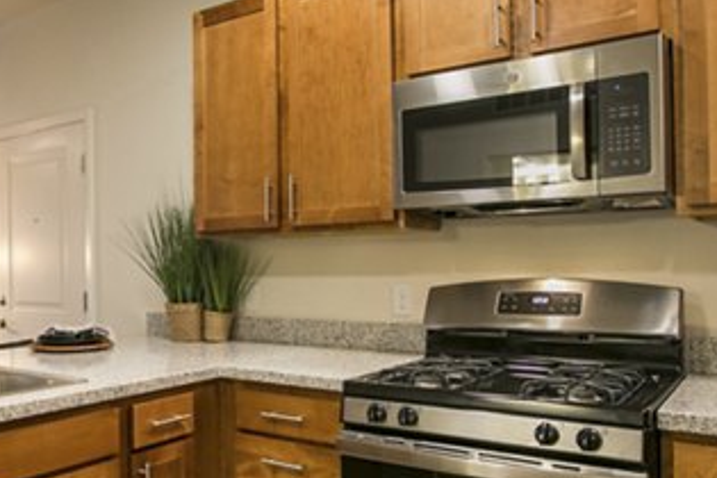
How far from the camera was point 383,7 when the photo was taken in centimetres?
241

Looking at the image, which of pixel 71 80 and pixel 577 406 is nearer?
pixel 577 406

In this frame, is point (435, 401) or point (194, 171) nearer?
point (435, 401)

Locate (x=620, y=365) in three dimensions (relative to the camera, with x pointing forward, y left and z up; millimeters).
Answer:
(2190, -743, -370)

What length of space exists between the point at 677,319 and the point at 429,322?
2.43 ft

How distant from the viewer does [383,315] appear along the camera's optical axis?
8.90 feet

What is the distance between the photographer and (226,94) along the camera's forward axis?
2755 mm

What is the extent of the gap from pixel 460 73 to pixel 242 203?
95 centimetres

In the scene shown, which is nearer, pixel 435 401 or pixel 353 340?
pixel 435 401

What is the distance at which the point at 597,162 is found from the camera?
2.03 metres

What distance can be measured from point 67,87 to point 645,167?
2.90 meters

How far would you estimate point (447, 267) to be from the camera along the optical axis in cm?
259

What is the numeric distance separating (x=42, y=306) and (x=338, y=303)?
6.34 ft

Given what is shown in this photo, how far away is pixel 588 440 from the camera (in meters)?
1.68

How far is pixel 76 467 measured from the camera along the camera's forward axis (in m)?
1.84

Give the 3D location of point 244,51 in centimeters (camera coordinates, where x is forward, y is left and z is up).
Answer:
(271, 44, 72)

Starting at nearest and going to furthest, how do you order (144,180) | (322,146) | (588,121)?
(588,121)
(322,146)
(144,180)

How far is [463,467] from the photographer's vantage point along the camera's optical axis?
1808mm

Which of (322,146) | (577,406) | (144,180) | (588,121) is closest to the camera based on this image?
(577,406)

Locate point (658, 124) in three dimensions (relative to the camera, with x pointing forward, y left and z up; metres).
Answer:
(1.96, -0.75, 0.29)

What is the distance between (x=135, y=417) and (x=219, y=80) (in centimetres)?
139

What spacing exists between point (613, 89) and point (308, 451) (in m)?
1.33

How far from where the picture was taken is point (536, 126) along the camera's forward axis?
2124 mm
